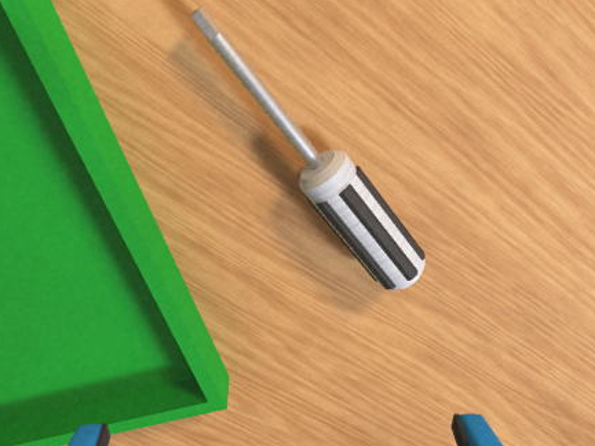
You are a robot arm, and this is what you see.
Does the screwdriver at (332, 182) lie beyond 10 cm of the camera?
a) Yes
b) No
a) Yes
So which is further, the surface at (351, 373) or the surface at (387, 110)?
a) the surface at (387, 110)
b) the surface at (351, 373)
b) the surface at (351, 373)
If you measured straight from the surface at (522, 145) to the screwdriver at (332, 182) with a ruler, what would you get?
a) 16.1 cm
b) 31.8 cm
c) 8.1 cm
c) 8.1 cm
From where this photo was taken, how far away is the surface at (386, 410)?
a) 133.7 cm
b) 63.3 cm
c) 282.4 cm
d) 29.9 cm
d) 29.9 cm
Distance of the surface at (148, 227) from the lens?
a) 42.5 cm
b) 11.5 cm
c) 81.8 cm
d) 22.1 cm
d) 22.1 cm
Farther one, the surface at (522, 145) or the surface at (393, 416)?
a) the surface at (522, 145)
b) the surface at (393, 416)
b) the surface at (393, 416)
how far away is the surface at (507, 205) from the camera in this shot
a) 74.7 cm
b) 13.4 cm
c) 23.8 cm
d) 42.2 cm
c) 23.8 cm
